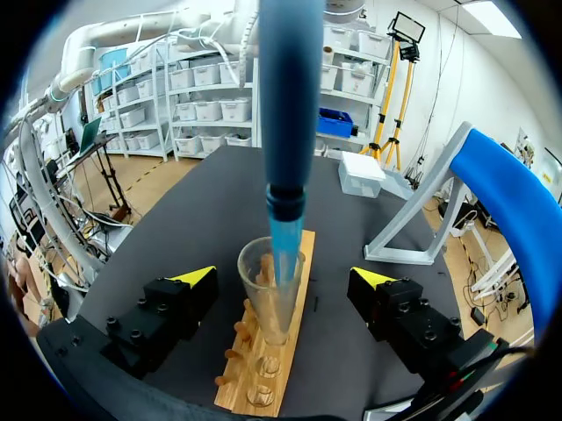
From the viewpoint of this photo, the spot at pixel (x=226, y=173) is 49.7 centimeters away.
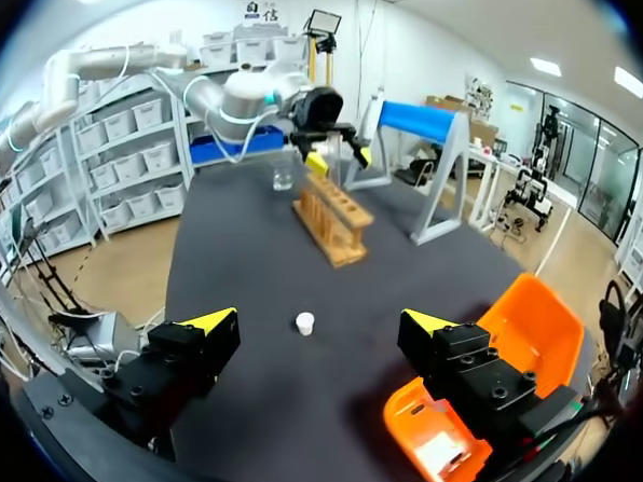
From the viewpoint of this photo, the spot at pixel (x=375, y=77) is 232.3 centimeters away.
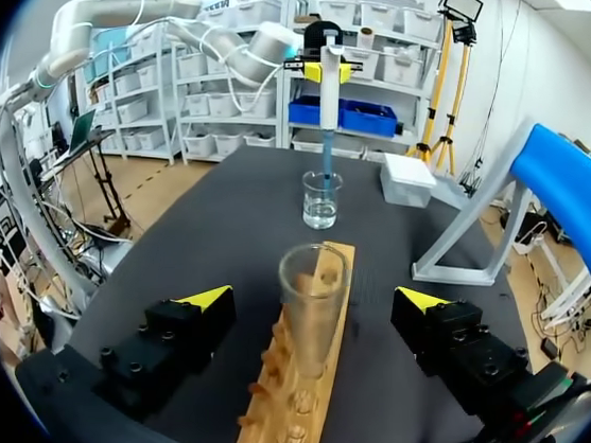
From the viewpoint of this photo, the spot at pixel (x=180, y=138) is 207.3 centimeters away.
